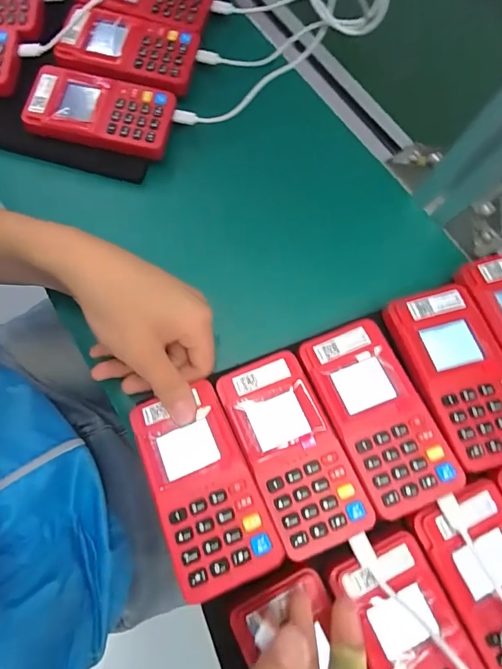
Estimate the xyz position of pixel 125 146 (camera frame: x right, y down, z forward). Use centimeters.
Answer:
(-10.6, -15.6, 32.4)

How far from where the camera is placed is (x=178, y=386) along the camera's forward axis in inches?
10.64

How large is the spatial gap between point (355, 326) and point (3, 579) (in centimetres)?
34.7

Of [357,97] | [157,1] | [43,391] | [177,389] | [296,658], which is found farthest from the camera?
[43,391]

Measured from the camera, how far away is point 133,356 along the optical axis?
0.260 meters

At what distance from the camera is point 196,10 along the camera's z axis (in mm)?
354

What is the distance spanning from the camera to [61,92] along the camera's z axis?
325 millimetres

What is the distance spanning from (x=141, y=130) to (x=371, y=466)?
12.07 inches

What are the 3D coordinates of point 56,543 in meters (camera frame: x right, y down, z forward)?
(-0.187, 0.198, 0.384)

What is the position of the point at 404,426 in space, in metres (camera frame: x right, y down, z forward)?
(0.096, 0.058, 0.281)

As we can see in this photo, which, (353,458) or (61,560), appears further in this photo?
(61,560)

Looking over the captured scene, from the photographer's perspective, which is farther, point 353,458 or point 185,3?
point 185,3

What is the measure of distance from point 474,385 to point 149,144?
0.987 ft

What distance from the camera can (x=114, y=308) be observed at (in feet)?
0.822

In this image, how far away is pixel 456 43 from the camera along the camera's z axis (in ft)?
1.636

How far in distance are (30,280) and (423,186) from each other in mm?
313

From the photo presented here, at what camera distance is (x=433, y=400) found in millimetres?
288

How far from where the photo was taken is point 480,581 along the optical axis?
0.902ft

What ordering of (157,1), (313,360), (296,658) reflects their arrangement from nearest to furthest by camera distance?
1. (296,658)
2. (313,360)
3. (157,1)

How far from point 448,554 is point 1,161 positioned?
466mm

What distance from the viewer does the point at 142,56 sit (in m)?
0.338

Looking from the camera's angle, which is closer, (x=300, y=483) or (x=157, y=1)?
(x=300, y=483)

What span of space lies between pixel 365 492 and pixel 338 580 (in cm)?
5.6
